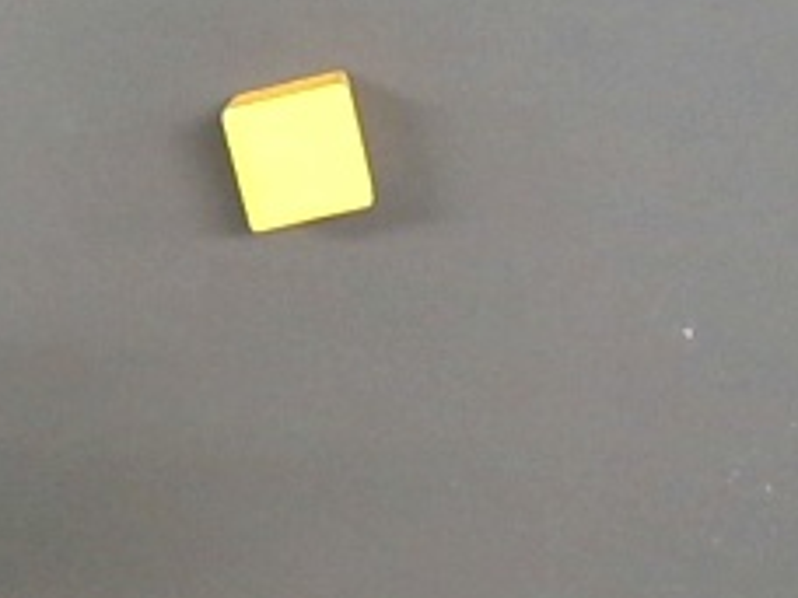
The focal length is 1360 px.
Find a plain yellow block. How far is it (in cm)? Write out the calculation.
Position in the image: (295, 134)
Edges: (282, 87), (312, 220)
Size in the image = √((312 − 282)² + (220 − 87)²) = 136 px
Real size ≈ 5.3 cm
Depth = focal length × real size ÷ size in the image = 1360 × 5.3 ÷ 136 = 53.0 cm
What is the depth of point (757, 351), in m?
0.60
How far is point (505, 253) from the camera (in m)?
0.59
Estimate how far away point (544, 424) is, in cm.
61.5
